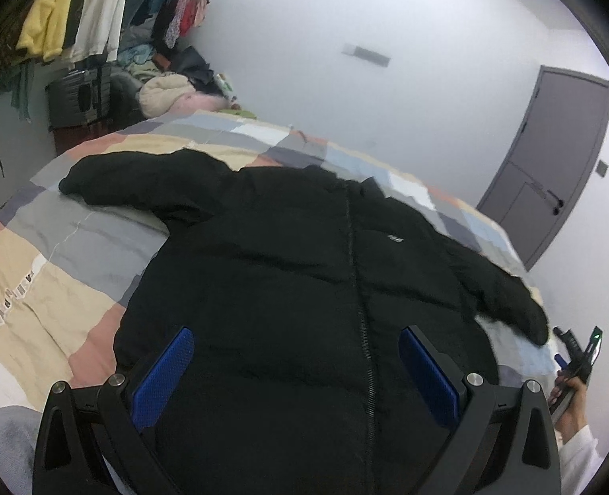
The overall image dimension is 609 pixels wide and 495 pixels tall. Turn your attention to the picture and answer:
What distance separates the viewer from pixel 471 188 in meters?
1.81

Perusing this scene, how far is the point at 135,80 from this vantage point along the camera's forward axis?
118.3 centimetres

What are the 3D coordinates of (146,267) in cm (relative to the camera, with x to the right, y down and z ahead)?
(-22.2, 2.7, 29.4)

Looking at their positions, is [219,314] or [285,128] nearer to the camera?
[219,314]

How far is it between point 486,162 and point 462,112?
1.633 ft

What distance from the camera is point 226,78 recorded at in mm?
1621

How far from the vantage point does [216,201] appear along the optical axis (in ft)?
1.33

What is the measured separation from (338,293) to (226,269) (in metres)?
0.16

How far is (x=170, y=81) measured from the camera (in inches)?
51.68

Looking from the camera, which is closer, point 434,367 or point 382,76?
point 434,367

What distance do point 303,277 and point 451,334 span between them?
0.887 ft

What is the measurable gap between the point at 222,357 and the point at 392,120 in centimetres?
198.8

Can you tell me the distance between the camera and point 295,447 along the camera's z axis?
167 mm

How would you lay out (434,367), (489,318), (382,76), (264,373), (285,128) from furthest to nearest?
(382,76), (285,128), (489,318), (264,373), (434,367)

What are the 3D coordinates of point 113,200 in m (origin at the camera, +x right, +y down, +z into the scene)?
(-0.366, -0.094, 0.362)

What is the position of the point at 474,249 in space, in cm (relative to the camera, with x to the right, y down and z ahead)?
(56.5, 0.1, 67.4)

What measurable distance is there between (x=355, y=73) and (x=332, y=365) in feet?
6.39

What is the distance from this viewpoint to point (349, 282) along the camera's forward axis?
1.215ft

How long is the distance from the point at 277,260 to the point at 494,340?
0.50 m

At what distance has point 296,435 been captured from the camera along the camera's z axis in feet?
0.58

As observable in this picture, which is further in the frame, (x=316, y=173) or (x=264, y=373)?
(x=316, y=173)

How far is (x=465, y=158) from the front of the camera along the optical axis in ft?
5.50

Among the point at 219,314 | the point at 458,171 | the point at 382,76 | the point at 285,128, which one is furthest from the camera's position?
the point at 458,171
